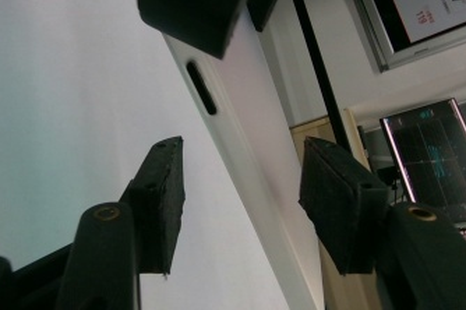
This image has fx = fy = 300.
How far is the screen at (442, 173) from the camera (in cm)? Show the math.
Physical span: about 58.5 cm
Opposite edges: (414, 109), (464, 221)
Span in the image = sqrt((464 - 414)^2 + (221 - 109)^2) = 123 px
Distance from the camera = focal length * physical span / span in the image = 300 * 58.5 / 123 = 142.7 cm
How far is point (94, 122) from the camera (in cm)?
21.0
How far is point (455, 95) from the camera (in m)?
1.498
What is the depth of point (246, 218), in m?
0.378
